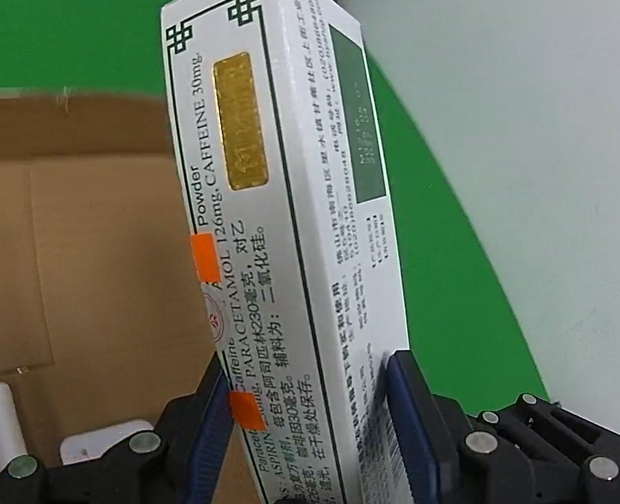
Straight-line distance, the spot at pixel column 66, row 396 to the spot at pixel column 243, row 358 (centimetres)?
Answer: 21.2 centimetres
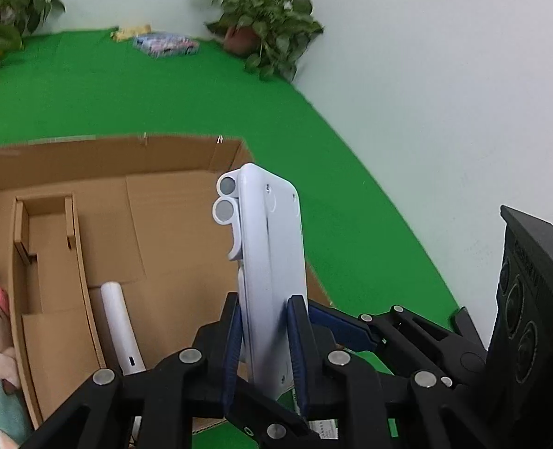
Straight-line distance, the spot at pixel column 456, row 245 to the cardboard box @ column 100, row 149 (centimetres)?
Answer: 69.5 centimetres
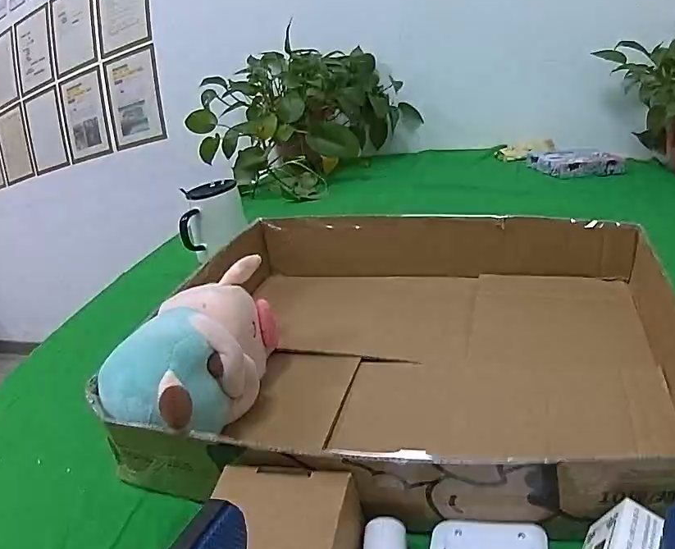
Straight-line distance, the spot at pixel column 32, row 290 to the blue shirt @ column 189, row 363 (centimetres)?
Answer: 278.8 centimetres
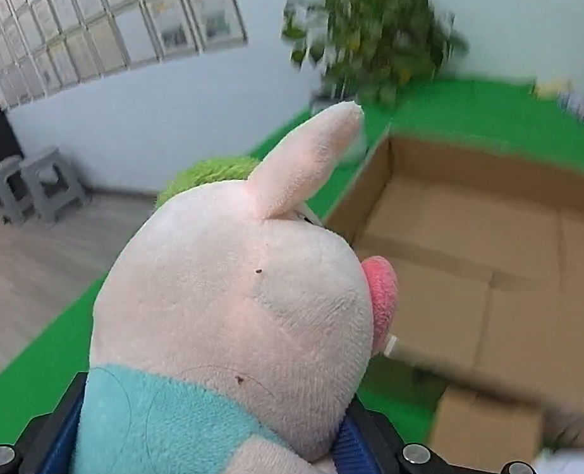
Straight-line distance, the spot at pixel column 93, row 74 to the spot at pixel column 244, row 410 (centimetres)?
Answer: 296.7 centimetres
